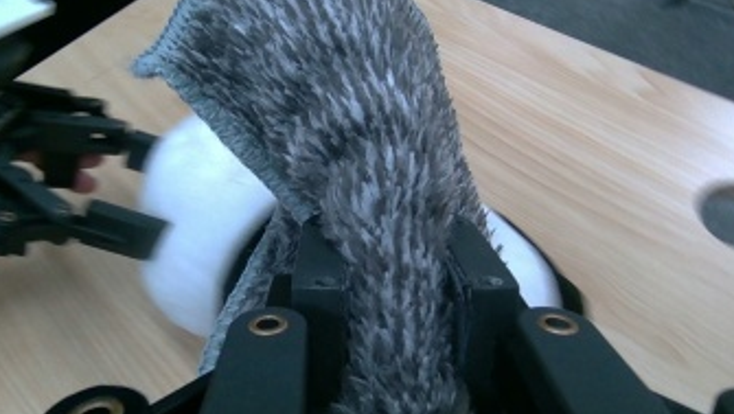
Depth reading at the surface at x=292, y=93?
9.1 cm
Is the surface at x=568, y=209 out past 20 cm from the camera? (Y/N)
Y
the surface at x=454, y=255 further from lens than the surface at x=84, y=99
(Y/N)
N
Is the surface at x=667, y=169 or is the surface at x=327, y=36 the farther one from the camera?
the surface at x=667, y=169
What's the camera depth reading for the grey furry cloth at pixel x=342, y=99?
8.9 cm
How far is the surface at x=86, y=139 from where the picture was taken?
26.2 cm
